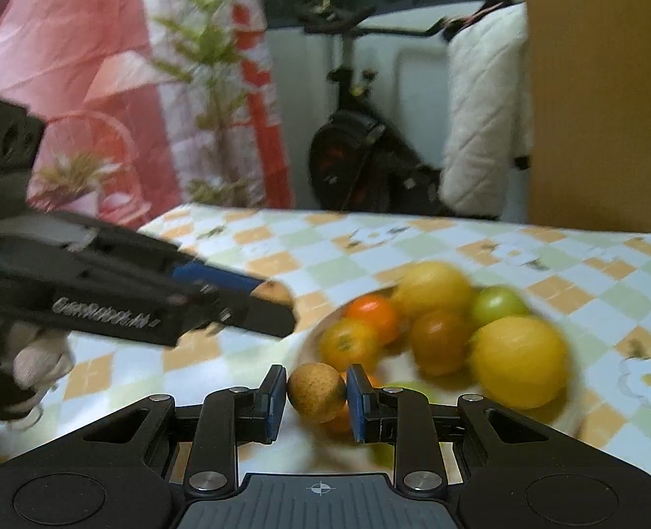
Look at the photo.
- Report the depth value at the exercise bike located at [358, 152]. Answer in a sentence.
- In this image, the depth of the exercise bike located at [358, 152] is roughly 1279 millimetres.
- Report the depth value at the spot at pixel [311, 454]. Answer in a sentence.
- In this image, the depth of the spot at pixel [311, 454] is roughly 201 millimetres.
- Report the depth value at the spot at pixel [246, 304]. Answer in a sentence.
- In this image, the depth of the spot at pixel [246, 304] is roughly 141 millimetres.
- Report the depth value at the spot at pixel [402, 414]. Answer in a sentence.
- In this image, the depth of the spot at pixel [402, 414] is roughly 85 millimetres.
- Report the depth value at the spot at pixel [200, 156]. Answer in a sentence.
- In this image, the depth of the spot at pixel [200, 156] is roughly 1065 millimetres.
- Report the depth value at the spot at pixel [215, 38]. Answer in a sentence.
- In this image, the depth of the spot at pixel [215, 38] is roughly 950 millimetres.
